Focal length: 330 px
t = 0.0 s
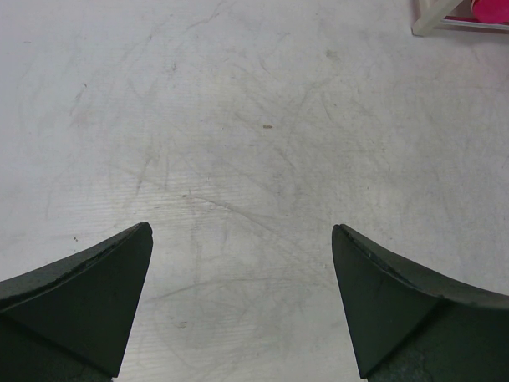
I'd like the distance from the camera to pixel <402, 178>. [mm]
401
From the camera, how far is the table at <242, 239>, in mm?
353
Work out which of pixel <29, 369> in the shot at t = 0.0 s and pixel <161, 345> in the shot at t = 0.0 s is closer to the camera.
pixel <29, 369> in the shot at t = 0.0 s
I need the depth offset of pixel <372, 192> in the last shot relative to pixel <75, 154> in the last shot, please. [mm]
57
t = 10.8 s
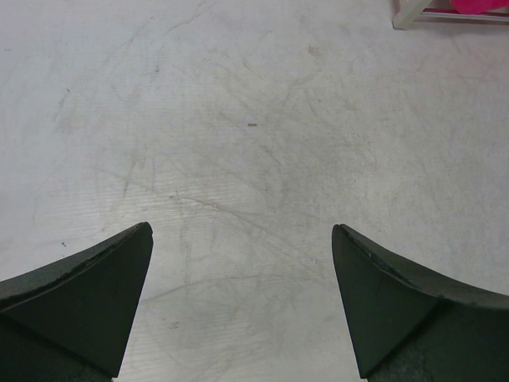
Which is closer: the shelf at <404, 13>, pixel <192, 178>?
pixel <192, 178>
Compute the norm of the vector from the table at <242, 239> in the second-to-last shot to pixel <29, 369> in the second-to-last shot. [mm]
286
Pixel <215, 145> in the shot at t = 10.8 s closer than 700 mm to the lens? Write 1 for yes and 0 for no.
1
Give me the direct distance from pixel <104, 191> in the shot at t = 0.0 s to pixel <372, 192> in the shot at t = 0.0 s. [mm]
298
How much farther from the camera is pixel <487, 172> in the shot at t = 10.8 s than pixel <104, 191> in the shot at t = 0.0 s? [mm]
98
